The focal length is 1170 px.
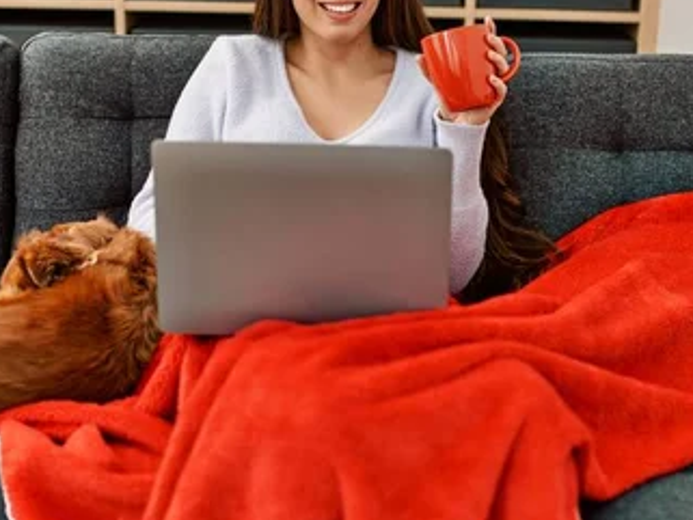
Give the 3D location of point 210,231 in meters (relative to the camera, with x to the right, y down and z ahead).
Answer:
(-0.16, -0.03, 1.43)

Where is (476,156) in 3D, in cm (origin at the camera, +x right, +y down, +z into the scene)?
(20, -16, 179)

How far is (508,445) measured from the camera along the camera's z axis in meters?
1.35

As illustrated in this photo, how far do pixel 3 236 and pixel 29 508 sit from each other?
79 centimetres

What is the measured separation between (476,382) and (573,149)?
754 millimetres

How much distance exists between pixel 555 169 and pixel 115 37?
81cm

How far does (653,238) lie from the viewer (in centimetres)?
183

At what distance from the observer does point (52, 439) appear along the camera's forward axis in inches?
60.3

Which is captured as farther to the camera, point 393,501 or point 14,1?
point 14,1

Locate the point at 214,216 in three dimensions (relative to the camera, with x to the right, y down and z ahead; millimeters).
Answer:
(-158, -52, 1417)

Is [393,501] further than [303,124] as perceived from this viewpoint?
No

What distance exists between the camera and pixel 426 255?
147 centimetres

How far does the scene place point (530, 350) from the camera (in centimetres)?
145

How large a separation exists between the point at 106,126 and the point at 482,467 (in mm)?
1029

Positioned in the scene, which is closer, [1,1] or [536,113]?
[536,113]

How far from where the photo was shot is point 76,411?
5.11 ft

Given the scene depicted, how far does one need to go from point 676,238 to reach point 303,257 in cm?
68

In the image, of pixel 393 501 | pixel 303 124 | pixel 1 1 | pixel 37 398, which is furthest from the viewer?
pixel 1 1

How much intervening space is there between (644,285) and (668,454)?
0.27 metres

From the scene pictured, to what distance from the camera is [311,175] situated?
4.58 feet

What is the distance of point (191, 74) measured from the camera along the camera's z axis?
80.7 inches

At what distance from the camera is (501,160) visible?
1955 mm

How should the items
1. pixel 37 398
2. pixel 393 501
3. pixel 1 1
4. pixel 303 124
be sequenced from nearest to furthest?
pixel 393 501 → pixel 37 398 → pixel 303 124 → pixel 1 1
